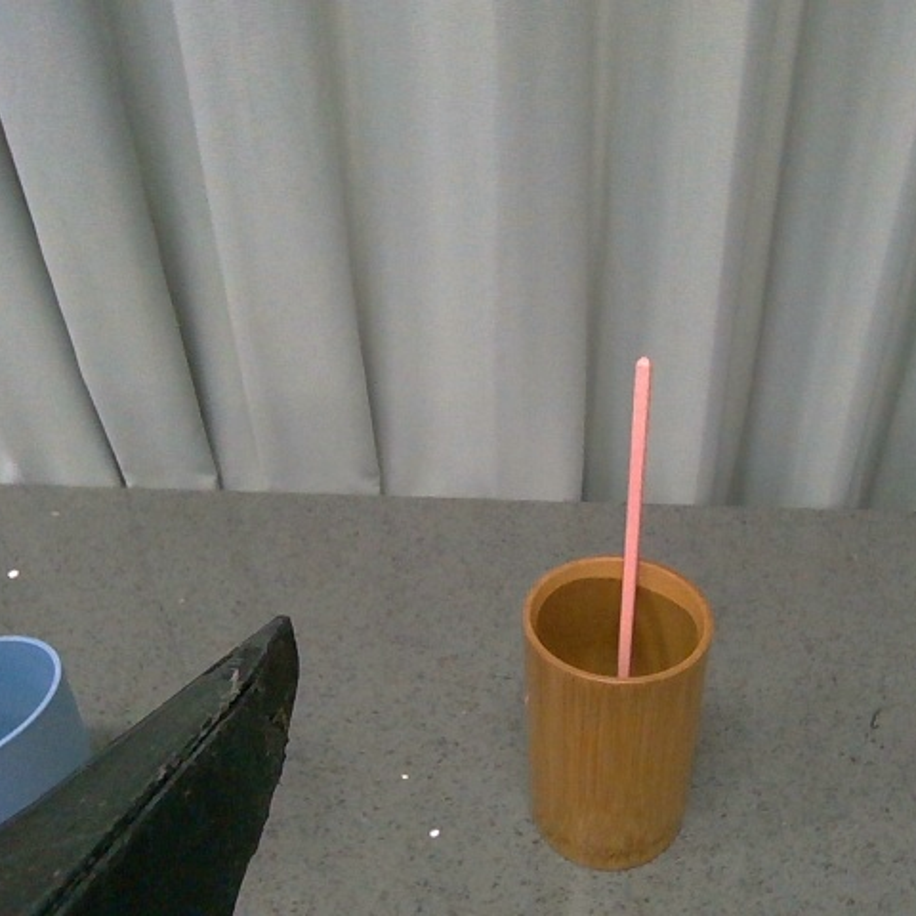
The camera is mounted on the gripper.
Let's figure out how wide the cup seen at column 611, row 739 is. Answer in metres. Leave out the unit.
0.075
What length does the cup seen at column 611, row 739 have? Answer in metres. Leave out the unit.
0.148
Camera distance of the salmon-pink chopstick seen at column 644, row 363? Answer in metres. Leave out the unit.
0.353
